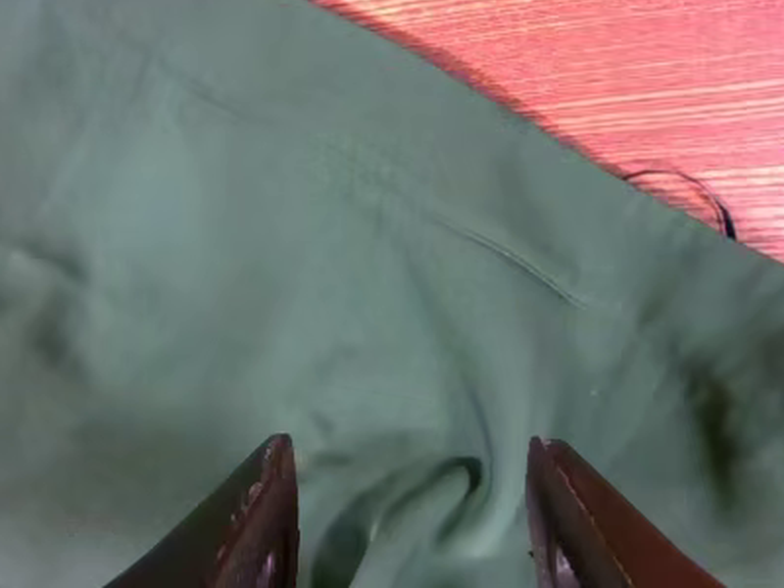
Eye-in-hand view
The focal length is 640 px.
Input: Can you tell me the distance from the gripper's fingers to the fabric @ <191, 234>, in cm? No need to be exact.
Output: Approx. 15cm.
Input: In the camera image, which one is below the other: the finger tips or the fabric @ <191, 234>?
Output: The finger tips.
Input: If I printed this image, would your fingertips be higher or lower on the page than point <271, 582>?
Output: Higher.
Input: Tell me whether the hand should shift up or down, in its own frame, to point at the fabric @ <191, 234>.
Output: Down.
